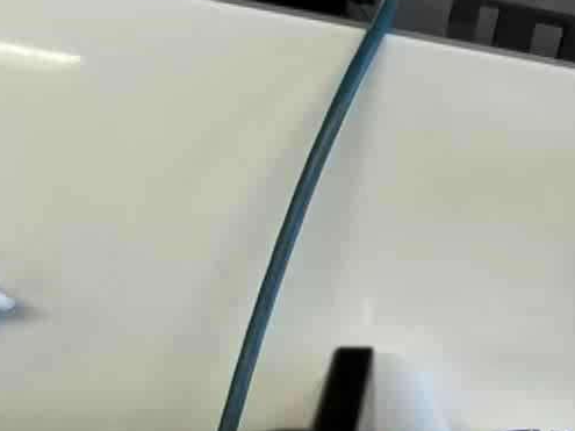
Q1. What's the length of the vector from the white counter at <96, 160> to point <361, 9>?
A1. 16.2 centimetres.

Q2. depth from camera for point <284, 44>
A2. 43.5 centimetres.

Q3. The white mug at <412, 410> is how far from the camera?
A3. 40.4 centimetres.

Q4. Distance of the white counter at <96, 160> from the lens?
A4. 45.3 centimetres.

